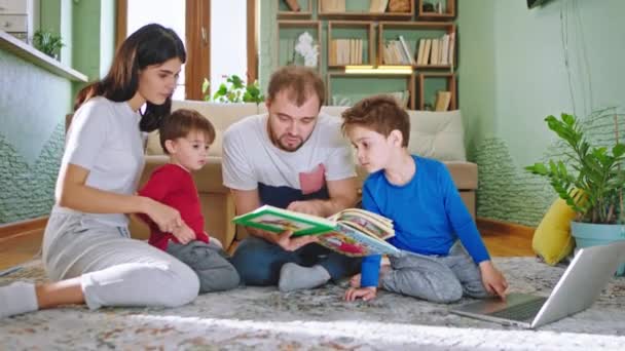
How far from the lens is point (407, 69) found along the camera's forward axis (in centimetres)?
476

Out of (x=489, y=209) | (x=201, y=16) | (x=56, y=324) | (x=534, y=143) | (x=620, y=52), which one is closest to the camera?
(x=56, y=324)

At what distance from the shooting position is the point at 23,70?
345 cm

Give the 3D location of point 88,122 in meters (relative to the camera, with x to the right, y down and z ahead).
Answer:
(-0.57, -0.13, 1.44)

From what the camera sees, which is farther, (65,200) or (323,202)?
(323,202)

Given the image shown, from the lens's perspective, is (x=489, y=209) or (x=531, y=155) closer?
(x=531, y=155)

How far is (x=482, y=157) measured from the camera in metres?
4.02

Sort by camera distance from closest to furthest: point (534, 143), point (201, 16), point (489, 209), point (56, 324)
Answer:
1. point (56, 324)
2. point (534, 143)
3. point (489, 209)
4. point (201, 16)

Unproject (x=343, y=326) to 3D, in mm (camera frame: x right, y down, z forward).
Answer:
(70, 337, 1267)

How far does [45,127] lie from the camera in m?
3.93

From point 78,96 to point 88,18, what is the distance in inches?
141

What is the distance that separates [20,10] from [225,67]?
182 cm

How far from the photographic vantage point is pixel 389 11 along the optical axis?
15.7ft

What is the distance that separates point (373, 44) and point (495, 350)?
3900 millimetres

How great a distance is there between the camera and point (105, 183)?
4.95 feet

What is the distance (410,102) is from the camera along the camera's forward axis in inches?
190

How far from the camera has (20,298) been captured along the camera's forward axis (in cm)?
132

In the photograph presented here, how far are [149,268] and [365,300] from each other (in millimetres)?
578

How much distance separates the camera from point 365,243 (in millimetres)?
1376

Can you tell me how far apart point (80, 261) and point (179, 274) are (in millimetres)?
252

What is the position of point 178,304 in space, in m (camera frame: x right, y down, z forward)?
(-0.34, 0.32, 1.43)

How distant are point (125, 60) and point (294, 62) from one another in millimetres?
3404

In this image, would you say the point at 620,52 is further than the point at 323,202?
Yes
